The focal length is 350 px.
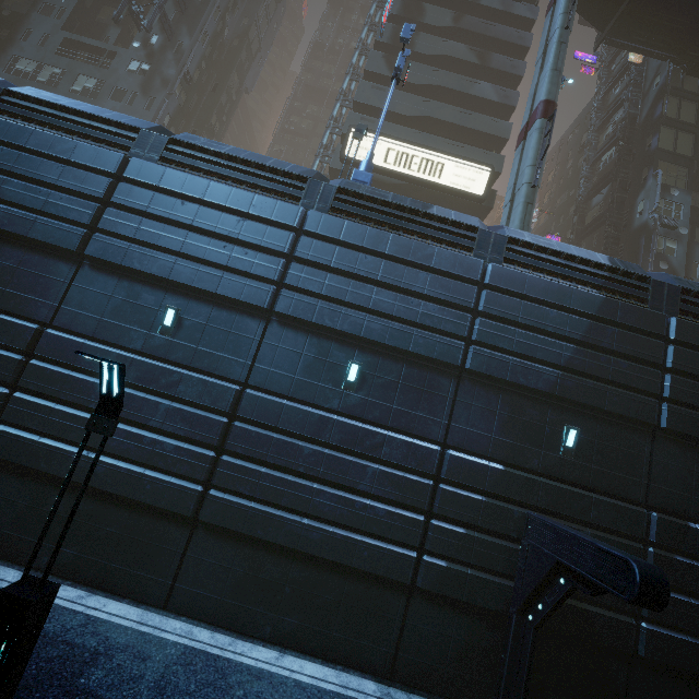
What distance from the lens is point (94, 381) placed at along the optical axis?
32.0 ft

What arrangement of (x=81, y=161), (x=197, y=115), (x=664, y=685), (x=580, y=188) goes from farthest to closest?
(x=197, y=115)
(x=580, y=188)
(x=81, y=161)
(x=664, y=685)

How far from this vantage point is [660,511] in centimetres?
1017

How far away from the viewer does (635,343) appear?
10750mm

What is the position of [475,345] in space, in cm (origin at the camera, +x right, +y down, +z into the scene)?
(387, -12, 1071)

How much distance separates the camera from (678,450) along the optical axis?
1035 cm

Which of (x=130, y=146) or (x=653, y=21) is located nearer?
(x=130, y=146)

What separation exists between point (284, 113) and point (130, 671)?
67691mm

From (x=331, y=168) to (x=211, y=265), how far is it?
17.8 metres

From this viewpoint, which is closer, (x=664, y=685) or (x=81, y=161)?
(x=664, y=685)

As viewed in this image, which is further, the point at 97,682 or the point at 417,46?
the point at 417,46

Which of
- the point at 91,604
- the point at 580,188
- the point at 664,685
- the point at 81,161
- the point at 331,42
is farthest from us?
the point at 331,42

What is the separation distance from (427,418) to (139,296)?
368 inches

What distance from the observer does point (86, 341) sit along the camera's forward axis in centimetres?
1002

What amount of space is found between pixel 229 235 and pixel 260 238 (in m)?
0.95

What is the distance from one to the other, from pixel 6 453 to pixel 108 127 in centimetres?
1076

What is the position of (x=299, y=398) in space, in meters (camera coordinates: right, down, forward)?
(-1.44, 1.41, 10.14)

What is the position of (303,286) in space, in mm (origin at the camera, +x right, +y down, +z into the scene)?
(-1410, -1908, 10617)

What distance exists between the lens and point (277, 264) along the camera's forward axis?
10.7 metres

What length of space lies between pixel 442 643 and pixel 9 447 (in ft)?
41.1

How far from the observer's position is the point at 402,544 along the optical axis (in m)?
9.34

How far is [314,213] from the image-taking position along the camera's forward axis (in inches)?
438

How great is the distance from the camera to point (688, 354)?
35.3 ft
